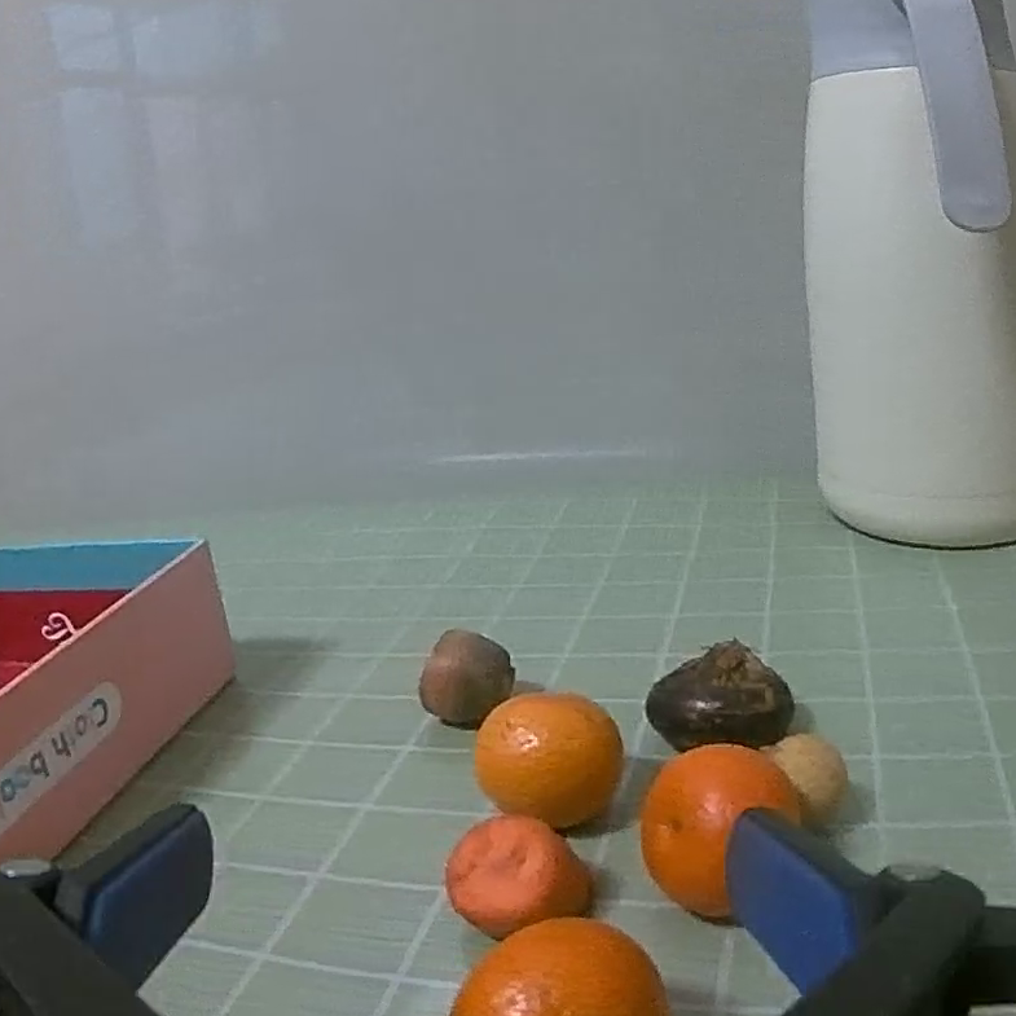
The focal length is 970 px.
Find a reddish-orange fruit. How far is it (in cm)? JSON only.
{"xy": [693, 808], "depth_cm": 20.3}
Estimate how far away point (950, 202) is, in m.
0.294
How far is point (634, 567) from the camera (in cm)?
42.8
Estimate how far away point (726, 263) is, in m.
0.497
